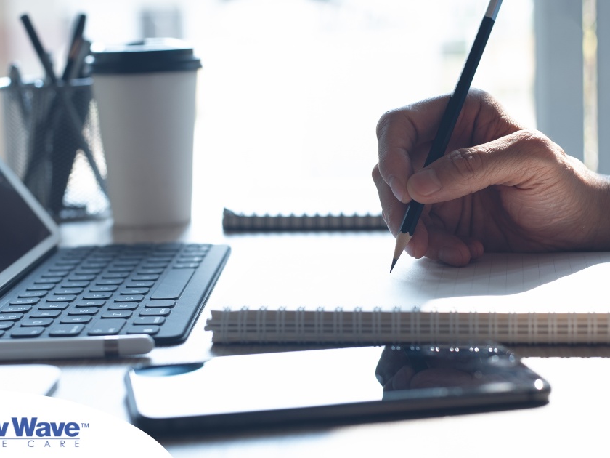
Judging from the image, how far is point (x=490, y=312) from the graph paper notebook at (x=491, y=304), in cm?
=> 1.0cm
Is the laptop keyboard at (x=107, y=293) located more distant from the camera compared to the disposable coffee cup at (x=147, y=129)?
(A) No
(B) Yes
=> A
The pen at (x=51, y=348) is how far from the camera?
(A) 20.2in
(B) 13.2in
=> A
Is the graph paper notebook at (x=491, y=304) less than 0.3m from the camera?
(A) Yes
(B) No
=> B
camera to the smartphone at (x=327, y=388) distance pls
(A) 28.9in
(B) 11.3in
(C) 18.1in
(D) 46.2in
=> C
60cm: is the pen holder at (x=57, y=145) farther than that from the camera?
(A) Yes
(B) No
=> A
